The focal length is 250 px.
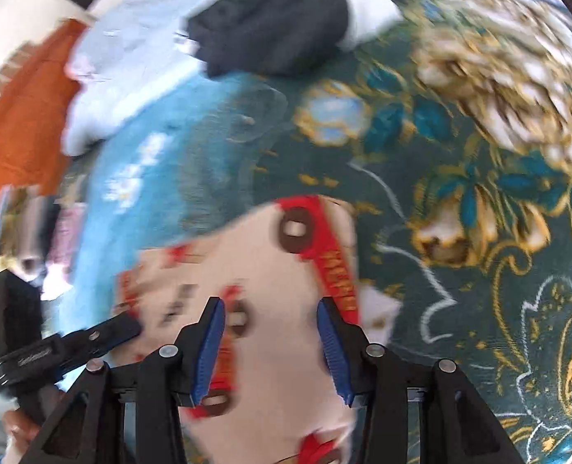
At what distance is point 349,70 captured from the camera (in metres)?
0.217

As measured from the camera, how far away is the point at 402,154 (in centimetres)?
16.7

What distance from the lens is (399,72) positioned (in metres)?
0.189

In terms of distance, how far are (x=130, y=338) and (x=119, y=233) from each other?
0.702 feet

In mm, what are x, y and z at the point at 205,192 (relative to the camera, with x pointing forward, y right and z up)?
(253, -83, 41)

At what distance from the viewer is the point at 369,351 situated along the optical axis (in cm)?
7.5

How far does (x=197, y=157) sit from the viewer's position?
0.927ft

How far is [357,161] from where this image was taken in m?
0.182

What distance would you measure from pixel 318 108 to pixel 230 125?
11.0cm

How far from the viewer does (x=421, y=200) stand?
0.151m

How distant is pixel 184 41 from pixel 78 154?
0.592 m

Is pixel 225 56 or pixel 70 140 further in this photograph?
pixel 70 140

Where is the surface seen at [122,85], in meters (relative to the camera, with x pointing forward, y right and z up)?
(0.445, -0.391, 0.366)

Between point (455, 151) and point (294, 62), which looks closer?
point (455, 151)

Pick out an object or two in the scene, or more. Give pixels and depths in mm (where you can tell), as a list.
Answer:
- orange wooden headboard (3, 129)
- pale pillow (114, 72): 456 mm

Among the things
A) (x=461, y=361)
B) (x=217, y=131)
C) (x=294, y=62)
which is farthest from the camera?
(x=217, y=131)

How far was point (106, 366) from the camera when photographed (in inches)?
2.31

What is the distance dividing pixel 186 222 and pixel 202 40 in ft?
1.040
